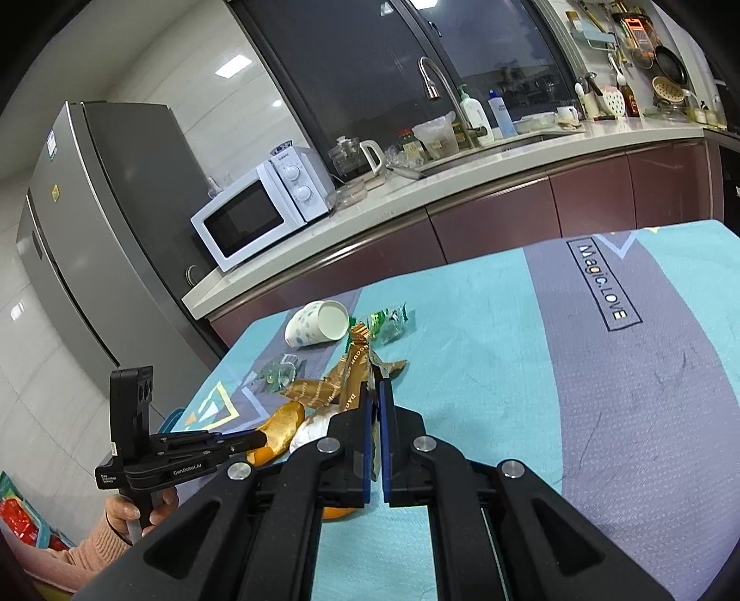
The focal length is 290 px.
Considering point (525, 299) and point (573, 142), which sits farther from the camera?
point (573, 142)

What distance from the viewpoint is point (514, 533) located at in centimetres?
4.5

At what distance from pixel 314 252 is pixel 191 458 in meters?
0.56

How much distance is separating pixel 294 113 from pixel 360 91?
0.31 meters

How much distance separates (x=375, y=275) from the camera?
697 mm

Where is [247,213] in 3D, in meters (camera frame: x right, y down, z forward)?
(-0.403, -0.342, 0.810)

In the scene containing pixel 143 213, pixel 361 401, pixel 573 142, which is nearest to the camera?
pixel 361 401

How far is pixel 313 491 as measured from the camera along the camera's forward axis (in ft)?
0.20

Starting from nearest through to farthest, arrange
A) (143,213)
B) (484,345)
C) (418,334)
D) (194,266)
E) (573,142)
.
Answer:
1. (484,345)
2. (418,334)
3. (573,142)
4. (143,213)
5. (194,266)

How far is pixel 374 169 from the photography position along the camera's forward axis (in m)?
0.98

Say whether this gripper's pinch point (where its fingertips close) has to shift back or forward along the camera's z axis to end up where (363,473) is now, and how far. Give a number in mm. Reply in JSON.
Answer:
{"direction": "back", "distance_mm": 57}

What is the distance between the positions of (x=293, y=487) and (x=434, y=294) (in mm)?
326

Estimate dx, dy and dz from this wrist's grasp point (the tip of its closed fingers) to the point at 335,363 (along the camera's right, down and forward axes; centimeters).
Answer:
(-4.6, 1.8, 21.5)

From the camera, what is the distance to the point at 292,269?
70.4 centimetres

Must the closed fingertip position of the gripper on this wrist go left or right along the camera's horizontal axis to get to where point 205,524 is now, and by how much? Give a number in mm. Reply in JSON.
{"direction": "left", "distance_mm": 44}

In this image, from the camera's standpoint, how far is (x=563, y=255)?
11.37 inches

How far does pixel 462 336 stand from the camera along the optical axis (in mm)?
280

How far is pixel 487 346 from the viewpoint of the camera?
25.4 cm

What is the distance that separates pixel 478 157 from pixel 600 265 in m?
0.74

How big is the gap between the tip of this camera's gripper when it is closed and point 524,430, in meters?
0.12

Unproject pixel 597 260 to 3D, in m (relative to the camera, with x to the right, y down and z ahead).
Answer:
(0.270, -0.070, 0.253)

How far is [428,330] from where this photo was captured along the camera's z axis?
0.32 metres

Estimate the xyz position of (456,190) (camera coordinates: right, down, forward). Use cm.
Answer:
(19.3, -29.3, 58.0)

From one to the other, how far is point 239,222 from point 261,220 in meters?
0.08

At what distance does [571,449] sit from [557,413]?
32 mm

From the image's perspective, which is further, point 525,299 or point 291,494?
point 525,299

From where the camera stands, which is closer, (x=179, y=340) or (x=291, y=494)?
(x=291, y=494)
